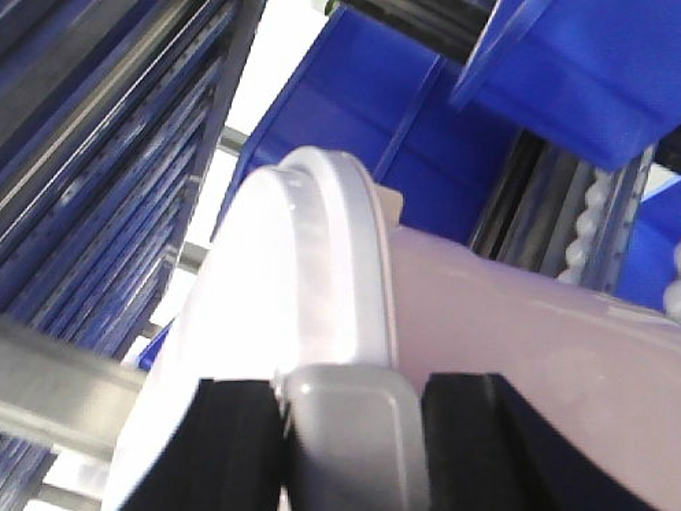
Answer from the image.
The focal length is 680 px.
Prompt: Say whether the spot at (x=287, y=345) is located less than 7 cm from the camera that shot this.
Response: No.

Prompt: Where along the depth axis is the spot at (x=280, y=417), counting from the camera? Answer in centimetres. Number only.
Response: 10.0

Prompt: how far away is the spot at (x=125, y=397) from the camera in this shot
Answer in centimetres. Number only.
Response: 35.8

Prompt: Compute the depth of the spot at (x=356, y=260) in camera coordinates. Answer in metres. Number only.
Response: 0.118

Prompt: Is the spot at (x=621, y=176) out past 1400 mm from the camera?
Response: No.

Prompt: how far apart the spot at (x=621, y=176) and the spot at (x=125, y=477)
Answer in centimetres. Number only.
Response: 51.0

